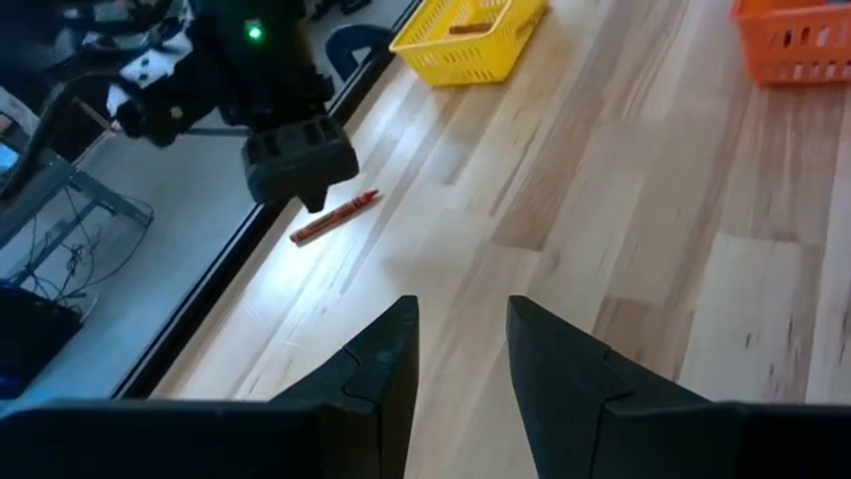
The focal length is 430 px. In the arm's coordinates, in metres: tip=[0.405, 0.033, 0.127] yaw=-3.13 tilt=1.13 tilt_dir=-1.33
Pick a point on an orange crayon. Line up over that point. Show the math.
Orange crayon: pixel (359, 204)
Going straight down, the gripper lands at: (573, 458)
Offset right in the picture ≈ -0.135 m
Offset up in the picture ≈ 0.219 m
Picture right, in the arm's axes = (cos(yaw), sin(yaw)) = (cos(-3.13), sin(-3.13)) = (-1.000, -0.012)
Picture up, in the arm's axes = (-sin(yaw), cos(yaw)) = (0.012, -1.000)
Move = offset right × picture right + offset up × picture up = -0.135 × (-1.000, -0.012) + 0.219 × (0.012, -1.000) = (0.138, -0.217) m
Goal = tip + move = (0.405, 0.033) + (0.138, -0.217) = (0.543, -0.184) m
Distance to move = √(0.138² + (-0.217)²) = 0.257 m
Lined up to begin with (within 0.02 m)? 0.257 ≥ 0.02, so no
